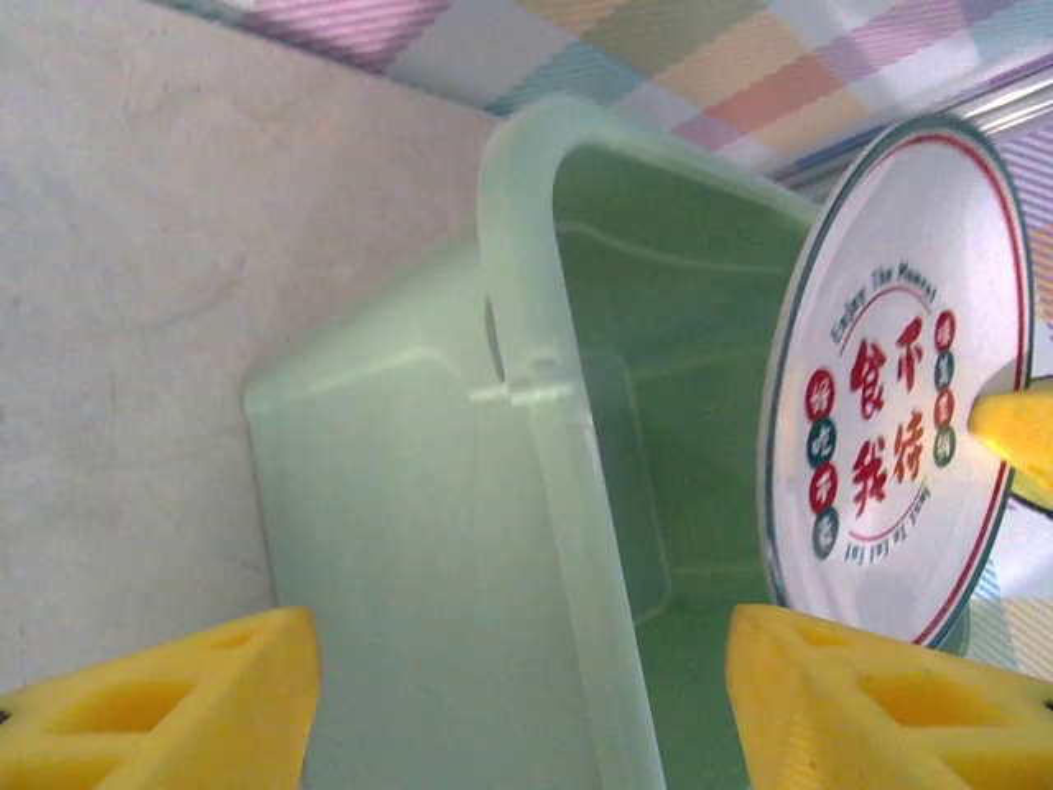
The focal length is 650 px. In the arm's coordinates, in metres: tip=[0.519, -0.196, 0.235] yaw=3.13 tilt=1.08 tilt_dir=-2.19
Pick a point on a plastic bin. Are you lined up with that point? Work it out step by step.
Plastic bin: at (505, 461)
Spot straight below the gripper: (89, 641)
Error right in the picture ≈ 0.034 m
Error up in the picture ≈ 0.039 m
Picture right, in the arm's axes = (cos(yaw), sin(yaw)) = (cos(3.13), sin(3.13)) = (-1.000, 0.012)
Picture up, in the arm's axes = (-sin(yaw), cos(yaw)) = (-0.012, -1.000)
Move = error right * picture right + error up * picture up = 0.034 * (-1.000, 0.012) + 0.039 * (-0.012, -1.000) = (-0.034, -0.039) m
Goal = tip + move = (0.519, -0.196) + (-0.034, -0.039) = (0.485, -0.235) m
Distance to move = sqrt((-0.034)^2 + (-0.039)^2) = 0.052 m
Lined up (within 0.02 m)? 0.052 >= 0.02, so no
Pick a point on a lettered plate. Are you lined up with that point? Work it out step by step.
Lettered plate: at (905, 321)
Spot straight below the gripper: (89, 641)
Error right in the picture ≈ 0.156 m
Error up in the picture ≈ 0.097 m
Picture right, in the arm's axes = (cos(yaw), sin(yaw)) = (cos(3.13), sin(3.13)) = (-1.000, 0.012)
Picture up, in the arm's axes = (-sin(yaw), cos(yaw)) = (-0.012, -1.000)
Move = error right * picture right + error up * picture up = 0.156 * (-1.000, 0.012) + 0.097 * (-0.012, -1.000) = (-0.157, -0.095) m
Goal = tip + move = (0.519, -0.196) + (-0.157, -0.095) = (0.362, -0.291) m
Distance to move = sqrt((-0.157)^2 + (-0.095)^2) = 0.184 m
Lined up (within 0.02 m)? 0.184 >= 0.02, so no
